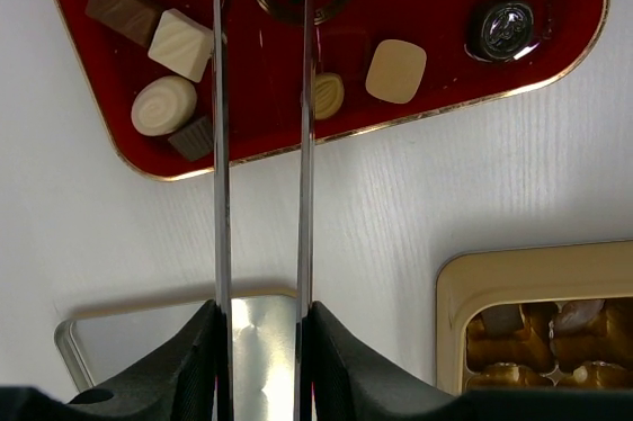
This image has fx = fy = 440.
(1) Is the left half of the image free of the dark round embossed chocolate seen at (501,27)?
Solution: Yes.
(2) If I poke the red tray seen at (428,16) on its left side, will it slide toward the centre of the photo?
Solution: No.
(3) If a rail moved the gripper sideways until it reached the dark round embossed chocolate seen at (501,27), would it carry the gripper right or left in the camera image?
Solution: Right.
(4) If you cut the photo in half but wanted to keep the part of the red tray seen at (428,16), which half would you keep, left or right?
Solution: Right.
